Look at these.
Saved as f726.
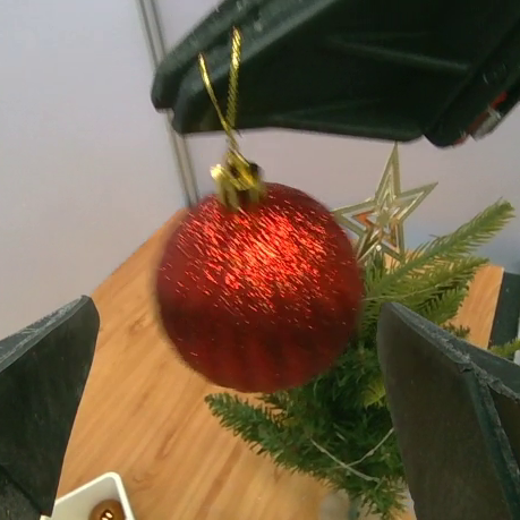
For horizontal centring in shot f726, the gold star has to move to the left.
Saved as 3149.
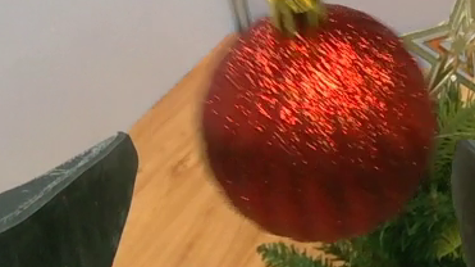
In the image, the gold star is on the right.
